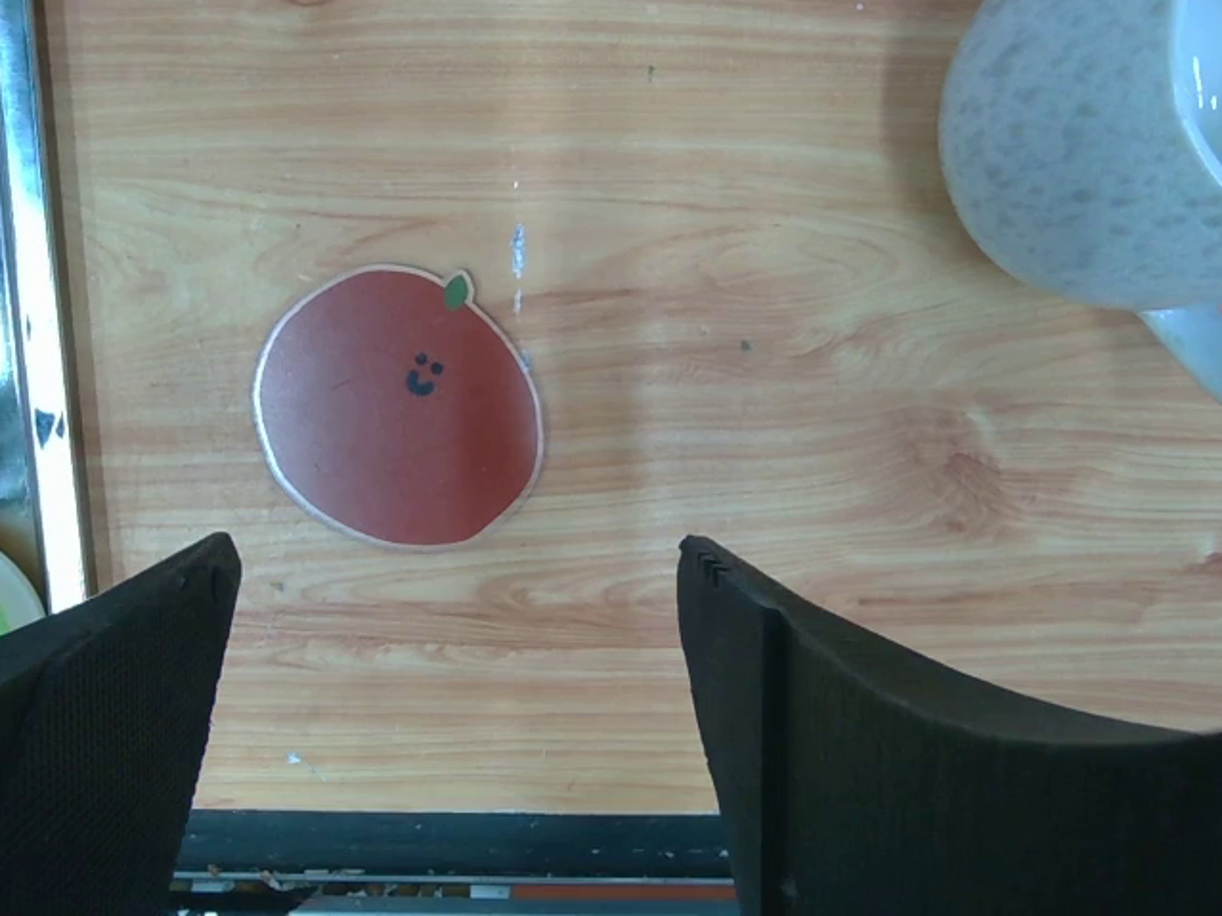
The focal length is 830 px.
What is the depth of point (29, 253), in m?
0.238
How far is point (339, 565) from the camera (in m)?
0.255
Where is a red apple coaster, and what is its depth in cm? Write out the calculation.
Position in the image: (394, 394)
Edges: (318, 291), (474, 536)
Size in the image = sqrt((474 - 318)^2 + (536 - 291)^2) = 290 px
Real size ≈ 8.7 cm
Distance = focal length * real size / size in the image = 830 * 8.7 / 290 = 24.9 cm
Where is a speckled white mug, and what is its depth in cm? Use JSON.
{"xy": [1127, 102], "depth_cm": 15.3}
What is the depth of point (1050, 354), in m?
0.239
